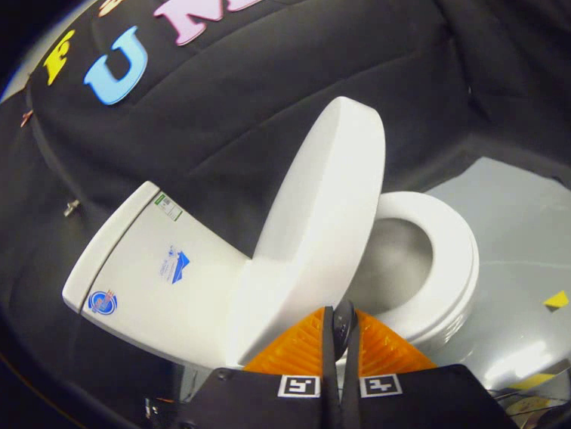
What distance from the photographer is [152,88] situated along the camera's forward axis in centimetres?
58.3

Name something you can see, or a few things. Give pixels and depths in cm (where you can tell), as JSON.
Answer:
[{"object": "pale grey floor", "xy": [531, 228], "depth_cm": 32.9}, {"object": "small yellow marker", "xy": [557, 299]}, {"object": "seat", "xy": [456, 253]}, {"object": "white toilet", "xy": [440, 281]}]

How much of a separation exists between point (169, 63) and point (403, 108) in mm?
740

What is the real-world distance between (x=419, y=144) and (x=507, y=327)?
0.69 metres

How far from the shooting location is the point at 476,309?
1.035 feet

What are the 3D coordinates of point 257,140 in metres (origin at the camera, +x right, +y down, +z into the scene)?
(-0.089, -0.248, 0.705)

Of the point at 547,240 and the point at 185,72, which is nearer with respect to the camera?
the point at 547,240

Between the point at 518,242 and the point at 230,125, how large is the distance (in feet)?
2.65

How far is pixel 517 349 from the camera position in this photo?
20.2 centimetres

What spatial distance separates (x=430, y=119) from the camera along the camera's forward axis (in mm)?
649

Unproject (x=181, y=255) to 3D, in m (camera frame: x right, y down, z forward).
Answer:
(-0.185, 0.080, 0.402)

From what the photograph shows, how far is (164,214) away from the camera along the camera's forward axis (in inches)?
16.72

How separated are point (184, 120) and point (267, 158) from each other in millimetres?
299

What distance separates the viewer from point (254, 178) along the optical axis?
2.587 ft

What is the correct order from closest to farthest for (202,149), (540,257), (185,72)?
1. (540,257)
2. (185,72)
3. (202,149)

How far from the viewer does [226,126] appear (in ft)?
2.21

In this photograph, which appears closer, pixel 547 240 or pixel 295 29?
pixel 547 240

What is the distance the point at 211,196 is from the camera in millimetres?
826
